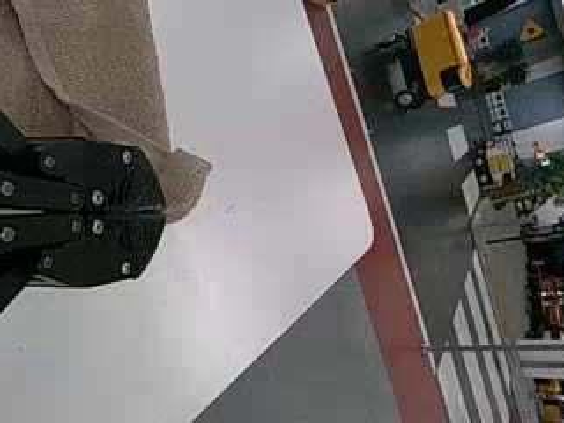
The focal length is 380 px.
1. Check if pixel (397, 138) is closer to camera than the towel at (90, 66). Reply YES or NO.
NO.
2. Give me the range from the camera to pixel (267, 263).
Pixel (267, 263) sits about 39.9 centimeters away.
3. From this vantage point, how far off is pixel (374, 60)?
376.7 centimeters from the camera.
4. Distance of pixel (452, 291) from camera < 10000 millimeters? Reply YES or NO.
YES.
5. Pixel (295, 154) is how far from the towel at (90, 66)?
Approximately 26.7 centimeters.
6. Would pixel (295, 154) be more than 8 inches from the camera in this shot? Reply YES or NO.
YES.
